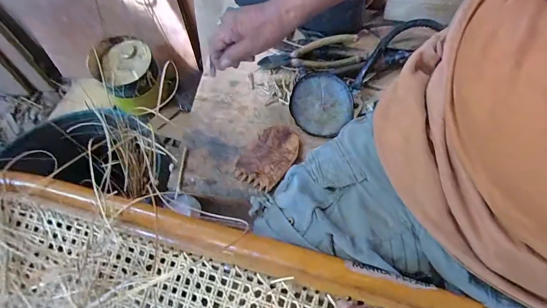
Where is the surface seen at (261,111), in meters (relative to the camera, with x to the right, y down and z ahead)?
(-0.019, -0.070, 0.501)

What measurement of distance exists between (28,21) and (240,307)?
117.0 centimetres

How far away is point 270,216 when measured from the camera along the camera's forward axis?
14.45 inches

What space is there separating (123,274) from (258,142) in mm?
241

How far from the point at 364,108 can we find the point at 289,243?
0.831ft

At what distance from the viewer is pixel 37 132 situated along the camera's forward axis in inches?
21.43

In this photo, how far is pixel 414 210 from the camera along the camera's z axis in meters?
0.301

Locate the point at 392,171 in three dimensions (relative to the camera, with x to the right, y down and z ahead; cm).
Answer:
(12.0, 1.7, 30.7)

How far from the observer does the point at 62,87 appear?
1.174 metres

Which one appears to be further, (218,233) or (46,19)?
(46,19)

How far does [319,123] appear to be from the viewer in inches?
18.62

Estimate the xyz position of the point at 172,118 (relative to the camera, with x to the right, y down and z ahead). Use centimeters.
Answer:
(-30.9, -10.9, 93.4)

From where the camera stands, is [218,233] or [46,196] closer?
[218,233]

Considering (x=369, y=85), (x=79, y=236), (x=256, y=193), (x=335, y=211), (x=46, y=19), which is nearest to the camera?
(x=335, y=211)

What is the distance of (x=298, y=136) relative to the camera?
0.471m

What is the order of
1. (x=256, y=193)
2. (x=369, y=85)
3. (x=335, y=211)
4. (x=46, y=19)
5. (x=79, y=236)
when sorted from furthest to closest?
1. (x=46, y=19)
2. (x=369, y=85)
3. (x=256, y=193)
4. (x=79, y=236)
5. (x=335, y=211)

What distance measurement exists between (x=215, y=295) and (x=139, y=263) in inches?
3.86

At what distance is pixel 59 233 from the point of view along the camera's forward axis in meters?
0.374

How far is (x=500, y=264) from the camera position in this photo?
27.5 cm

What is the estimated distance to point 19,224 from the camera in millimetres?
377

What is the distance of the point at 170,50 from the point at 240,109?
1.862 ft

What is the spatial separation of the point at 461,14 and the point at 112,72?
808 millimetres
